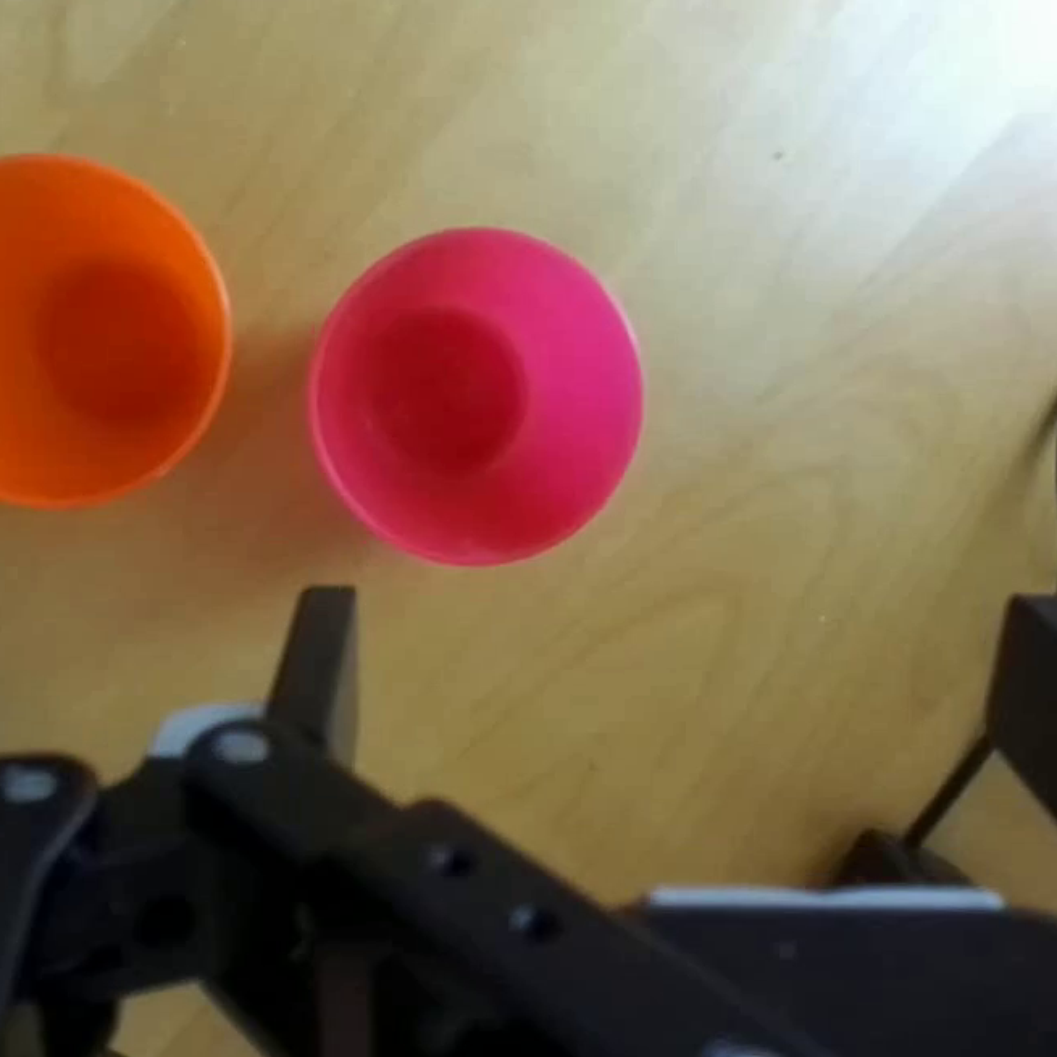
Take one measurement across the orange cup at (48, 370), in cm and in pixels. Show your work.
True span ≈ 7.7 cm
Opposite edges: (48, 155), (48, 507)
Span in the image = 507 − 155 = 352 px
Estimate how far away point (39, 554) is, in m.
0.346
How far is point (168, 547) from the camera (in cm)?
35.0
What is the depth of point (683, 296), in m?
0.354
